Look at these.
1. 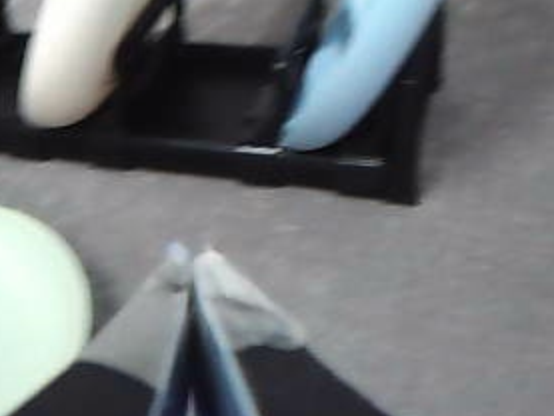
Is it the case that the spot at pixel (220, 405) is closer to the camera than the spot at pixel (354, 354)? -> Yes
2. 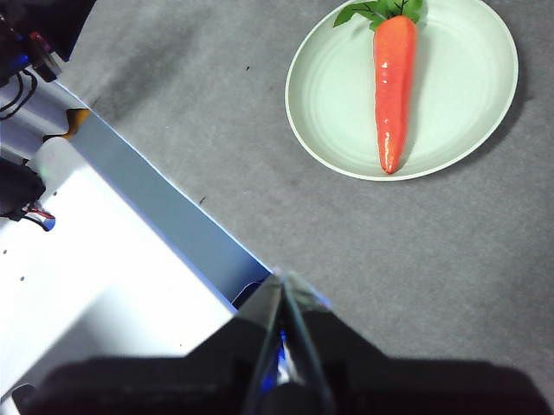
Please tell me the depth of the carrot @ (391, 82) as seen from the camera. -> About 33.4 cm
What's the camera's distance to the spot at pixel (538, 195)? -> About 30.4 cm
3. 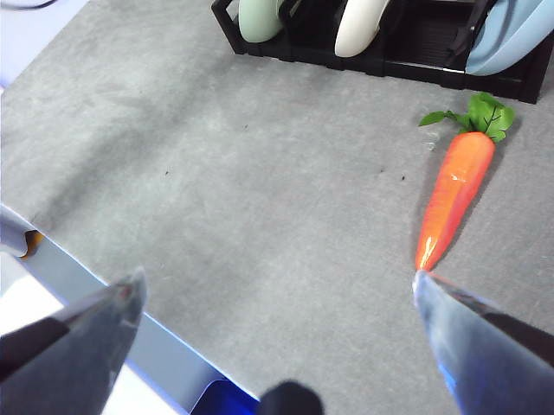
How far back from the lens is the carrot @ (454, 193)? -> About 34.6 cm
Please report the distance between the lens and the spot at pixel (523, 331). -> About 9.3 cm
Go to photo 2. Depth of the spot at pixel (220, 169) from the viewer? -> About 40.6 cm
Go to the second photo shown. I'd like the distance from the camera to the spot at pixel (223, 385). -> About 5.3 cm
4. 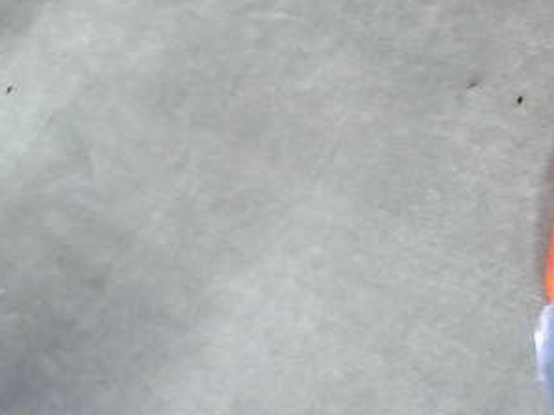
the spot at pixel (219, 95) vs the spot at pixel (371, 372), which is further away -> The spot at pixel (219, 95)
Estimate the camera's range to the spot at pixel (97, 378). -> About 40.5 cm
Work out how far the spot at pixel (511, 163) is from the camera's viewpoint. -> About 38.6 cm
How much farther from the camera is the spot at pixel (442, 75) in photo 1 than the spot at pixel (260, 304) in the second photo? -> 45.6 cm
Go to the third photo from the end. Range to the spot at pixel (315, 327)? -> About 9.1 cm
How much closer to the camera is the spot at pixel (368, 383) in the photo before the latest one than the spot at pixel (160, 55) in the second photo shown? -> 15.3 cm
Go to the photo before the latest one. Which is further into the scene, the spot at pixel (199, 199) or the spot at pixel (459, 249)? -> The spot at pixel (199, 199)
